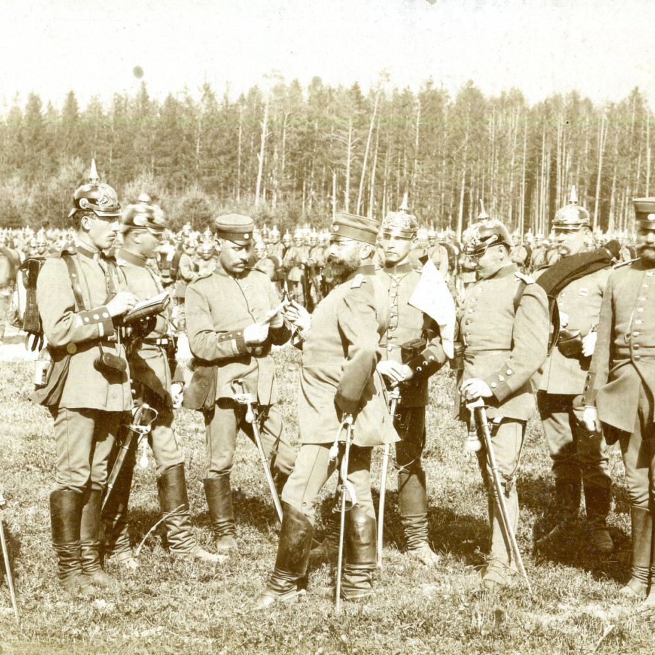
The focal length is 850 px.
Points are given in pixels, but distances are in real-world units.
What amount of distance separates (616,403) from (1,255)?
13.7 meters

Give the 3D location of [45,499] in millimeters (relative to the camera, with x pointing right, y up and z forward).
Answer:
(-2516, -1534, 7586)

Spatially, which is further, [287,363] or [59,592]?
[287,363]

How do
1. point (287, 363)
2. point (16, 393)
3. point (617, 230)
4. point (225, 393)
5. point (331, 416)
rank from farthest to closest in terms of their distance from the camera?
point (617, 230) > point (287, 363) > point (16, 393) > point (225, 393) > point (331, 416)

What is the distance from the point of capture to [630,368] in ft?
18.3

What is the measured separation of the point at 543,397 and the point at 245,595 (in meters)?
2.99

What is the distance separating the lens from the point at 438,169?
6725 centimetres

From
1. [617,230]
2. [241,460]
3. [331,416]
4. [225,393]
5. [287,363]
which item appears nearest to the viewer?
[331,416]

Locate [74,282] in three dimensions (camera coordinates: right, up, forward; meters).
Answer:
(-1.63, 0.29, 5.50)

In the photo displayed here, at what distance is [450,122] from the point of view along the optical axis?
68.0m

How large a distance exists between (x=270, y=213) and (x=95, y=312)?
178ft

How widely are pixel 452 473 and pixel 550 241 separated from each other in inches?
914

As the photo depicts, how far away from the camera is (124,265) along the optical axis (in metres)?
6.41

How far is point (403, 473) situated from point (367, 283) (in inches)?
78.7

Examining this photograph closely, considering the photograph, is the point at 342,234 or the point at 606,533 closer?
the point at 342,234

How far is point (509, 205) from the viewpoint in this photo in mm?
68875

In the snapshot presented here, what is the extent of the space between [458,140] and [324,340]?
213 feet

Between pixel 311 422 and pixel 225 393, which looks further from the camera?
pixel 225 393

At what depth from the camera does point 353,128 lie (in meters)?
65.6

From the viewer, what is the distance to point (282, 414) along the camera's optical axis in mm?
10938

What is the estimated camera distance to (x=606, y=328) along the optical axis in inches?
229

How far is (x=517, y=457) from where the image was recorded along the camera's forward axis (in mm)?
5859

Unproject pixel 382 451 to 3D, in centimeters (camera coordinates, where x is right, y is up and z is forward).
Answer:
(60, -137, 939)
